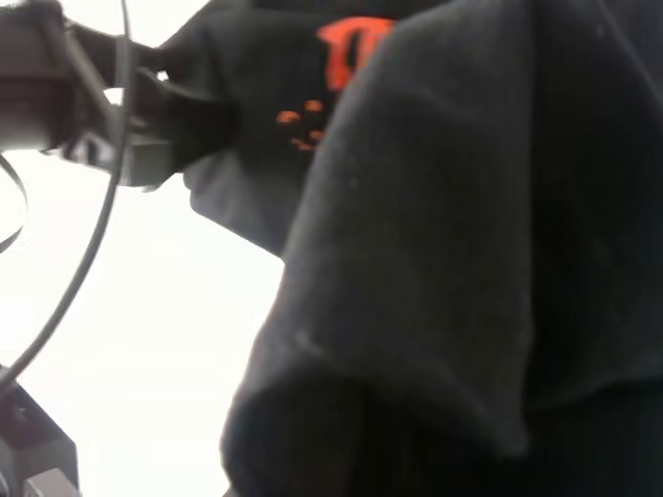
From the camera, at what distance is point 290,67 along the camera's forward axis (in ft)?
1.011

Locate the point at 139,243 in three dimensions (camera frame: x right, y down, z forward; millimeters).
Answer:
(-141, -7, 465)

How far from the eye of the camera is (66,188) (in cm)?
52.4

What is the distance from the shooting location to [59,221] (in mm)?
548

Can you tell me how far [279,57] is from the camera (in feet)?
1.020

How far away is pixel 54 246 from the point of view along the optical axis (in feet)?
1.857

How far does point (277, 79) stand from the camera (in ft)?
1.031

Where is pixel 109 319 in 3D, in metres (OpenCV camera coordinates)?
(-0.184, 0.056, 0.527)

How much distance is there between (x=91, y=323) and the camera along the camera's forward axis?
0.551 m

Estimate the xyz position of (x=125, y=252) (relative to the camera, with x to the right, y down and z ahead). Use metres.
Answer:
(-0.156, -0.001, 0.482)

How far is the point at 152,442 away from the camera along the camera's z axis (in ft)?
1.705

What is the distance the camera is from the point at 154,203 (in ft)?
1.437
